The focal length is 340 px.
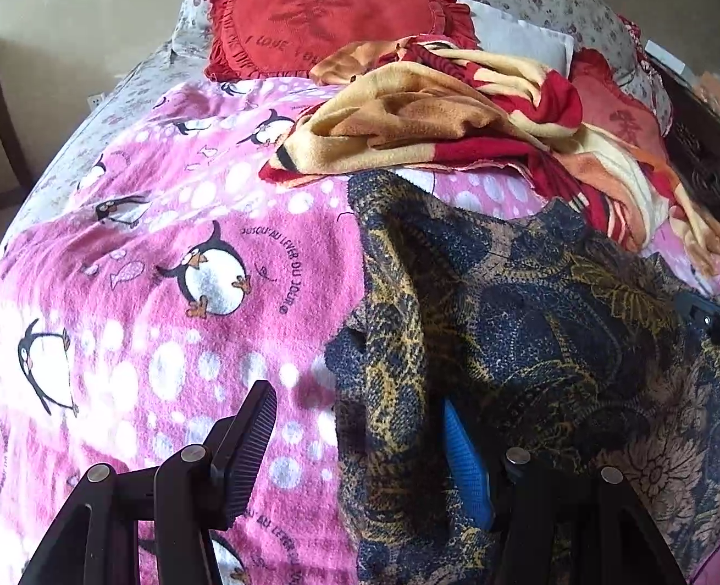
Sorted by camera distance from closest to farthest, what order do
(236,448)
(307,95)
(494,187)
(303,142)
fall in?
(236,448) → (303,142) → (494,187) → (307,95)

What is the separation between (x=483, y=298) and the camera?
128 mm

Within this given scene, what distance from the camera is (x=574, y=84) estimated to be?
0.53 m

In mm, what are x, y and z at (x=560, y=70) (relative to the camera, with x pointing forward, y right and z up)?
(484, 404, 452)

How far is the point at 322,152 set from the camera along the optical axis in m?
0.17

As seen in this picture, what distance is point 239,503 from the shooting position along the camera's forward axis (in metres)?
0.07

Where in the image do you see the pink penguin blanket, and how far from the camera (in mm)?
[138, 291], 135 mm

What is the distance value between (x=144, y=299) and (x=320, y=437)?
0.10 m

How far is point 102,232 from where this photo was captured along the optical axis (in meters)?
0.16

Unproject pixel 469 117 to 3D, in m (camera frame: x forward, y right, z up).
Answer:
(0.174, 0.065, 0.103)

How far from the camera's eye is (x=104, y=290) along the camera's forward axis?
0.13m

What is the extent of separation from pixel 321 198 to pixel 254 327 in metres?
0.08

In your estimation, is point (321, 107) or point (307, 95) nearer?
point (321, 107)

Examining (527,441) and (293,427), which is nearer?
(527,441)

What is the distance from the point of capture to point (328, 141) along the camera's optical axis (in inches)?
6.44

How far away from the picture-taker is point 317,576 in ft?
0.35

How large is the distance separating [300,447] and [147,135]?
12.08 inches

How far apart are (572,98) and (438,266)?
0.22 metres
